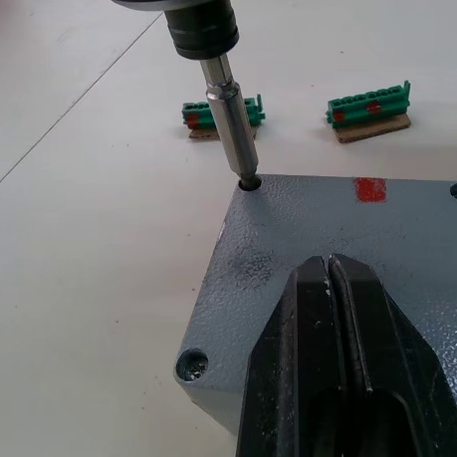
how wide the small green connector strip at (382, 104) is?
Approximately 1.5 centimetres
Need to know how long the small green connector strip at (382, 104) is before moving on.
Approximately 4.8 centimetres
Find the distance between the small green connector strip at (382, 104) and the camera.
Approximately 21.9 centimetres
